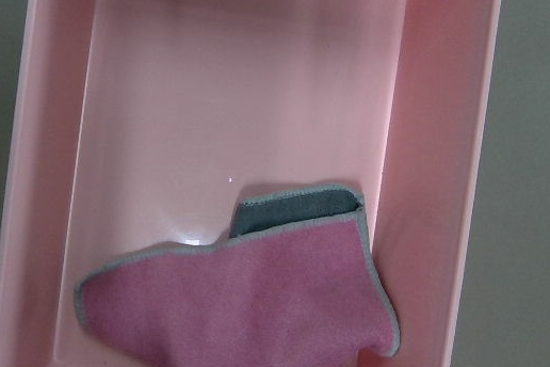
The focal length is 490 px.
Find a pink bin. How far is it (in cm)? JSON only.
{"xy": [235, 40], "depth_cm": 35.6}
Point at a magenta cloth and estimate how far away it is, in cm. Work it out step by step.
Position in the image: (285, 301)
Edge pixels: (104, 340), (381, 285)
Size in pixels = √((381 - 104)² + (340 - 285)²) = 282 px
Physical size ≈ 19.6 cm
Depth = focal length × physical size / size in pixels = 490 × 19.6 / 282 = 34.1 cm
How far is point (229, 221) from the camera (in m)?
0.361
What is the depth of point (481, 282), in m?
0.377
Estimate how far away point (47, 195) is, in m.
0.301
